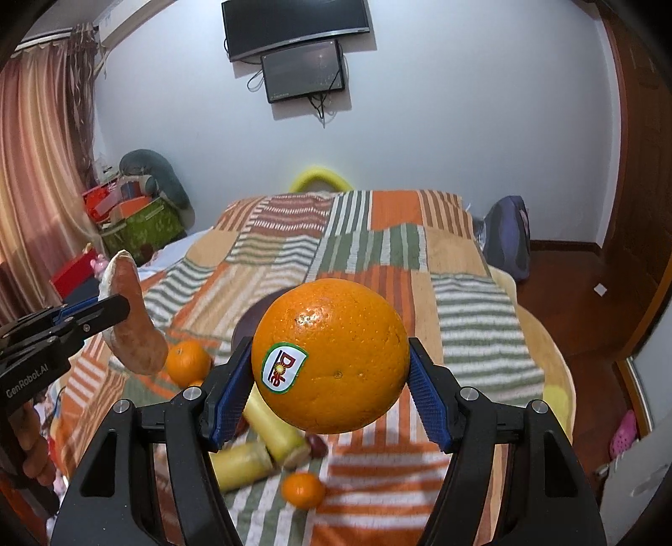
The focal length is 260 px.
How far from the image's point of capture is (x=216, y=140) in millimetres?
1278

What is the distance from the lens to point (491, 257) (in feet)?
3.857

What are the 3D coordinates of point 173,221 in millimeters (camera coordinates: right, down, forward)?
(-1056, -386, 1514)

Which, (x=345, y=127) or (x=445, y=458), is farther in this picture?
(x=345, y=127)

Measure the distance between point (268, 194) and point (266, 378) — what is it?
4.937 ft

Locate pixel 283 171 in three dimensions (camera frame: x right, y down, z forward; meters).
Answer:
(-0.252, -0.602, 1.357)

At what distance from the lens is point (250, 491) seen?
0.176 meters

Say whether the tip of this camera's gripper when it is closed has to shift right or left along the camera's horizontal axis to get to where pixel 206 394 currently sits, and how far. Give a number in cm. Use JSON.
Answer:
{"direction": "left", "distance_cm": 4.1}

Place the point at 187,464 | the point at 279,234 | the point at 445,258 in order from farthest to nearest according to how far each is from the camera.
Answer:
the point at 279,234
the point at 445,258
the point at 187,464

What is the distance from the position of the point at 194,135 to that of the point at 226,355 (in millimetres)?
1516

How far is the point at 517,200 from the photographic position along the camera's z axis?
1053mm

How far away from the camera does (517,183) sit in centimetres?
114.6

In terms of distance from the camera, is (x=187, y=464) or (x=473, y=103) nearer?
(x=187, y=464)

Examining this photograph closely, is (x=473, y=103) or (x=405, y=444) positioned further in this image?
(x=473, y=103)

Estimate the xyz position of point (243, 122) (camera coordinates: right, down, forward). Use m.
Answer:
(-0.474, -0.870, 1.204)

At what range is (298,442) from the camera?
200 mm

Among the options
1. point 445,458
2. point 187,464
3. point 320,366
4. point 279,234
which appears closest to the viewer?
point 187,464

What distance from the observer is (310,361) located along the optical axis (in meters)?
0.082

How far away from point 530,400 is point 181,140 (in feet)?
6.154

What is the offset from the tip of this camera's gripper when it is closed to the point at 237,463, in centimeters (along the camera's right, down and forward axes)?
(-8.2, 12.8, 4.9)

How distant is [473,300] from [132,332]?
404mm

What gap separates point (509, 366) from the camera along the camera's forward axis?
24.3 cm

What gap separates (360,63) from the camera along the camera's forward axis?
94.5 cm

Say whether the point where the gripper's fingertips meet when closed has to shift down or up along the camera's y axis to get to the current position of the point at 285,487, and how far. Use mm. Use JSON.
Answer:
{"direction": "down", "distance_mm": 143}

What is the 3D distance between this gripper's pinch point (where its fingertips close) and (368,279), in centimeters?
29.2

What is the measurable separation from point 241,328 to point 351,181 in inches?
47.00

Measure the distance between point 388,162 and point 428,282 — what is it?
1.058 meters
